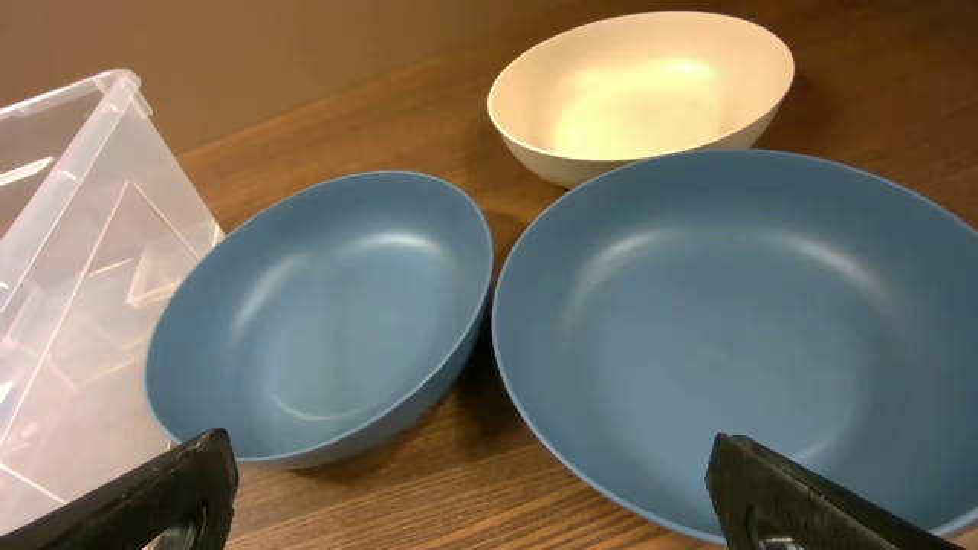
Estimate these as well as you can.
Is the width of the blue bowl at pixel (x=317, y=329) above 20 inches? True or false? False.
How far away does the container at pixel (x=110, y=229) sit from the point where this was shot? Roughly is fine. 11 inches.
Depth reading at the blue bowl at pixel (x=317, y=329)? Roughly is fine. 12 inches.
